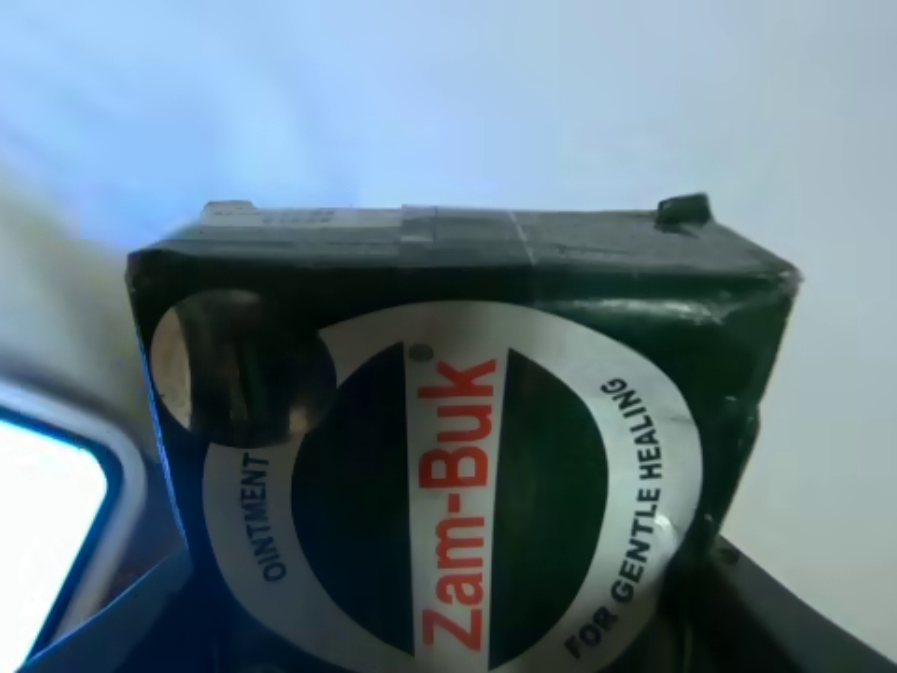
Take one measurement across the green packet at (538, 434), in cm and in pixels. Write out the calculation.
Physical size ~ 6.4 cm
Endpoints: (162, 440), (756, 431)
Apparent size = sqrt((756 - 162)**2 + (440 - 431)**2) = 594 px
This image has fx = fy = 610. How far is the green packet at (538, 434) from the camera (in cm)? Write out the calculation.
Depth = focal length * physical size / apparent size = 610 * 6.4 / 594 = 6.6 cm
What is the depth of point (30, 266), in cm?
19.7
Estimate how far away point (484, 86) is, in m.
0.23
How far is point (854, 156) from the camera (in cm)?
28.5
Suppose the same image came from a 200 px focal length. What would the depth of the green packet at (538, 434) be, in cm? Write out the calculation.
Depth = focal length * physical size / apparent size = 200 * 6.4 / 594 = 2.2 cm
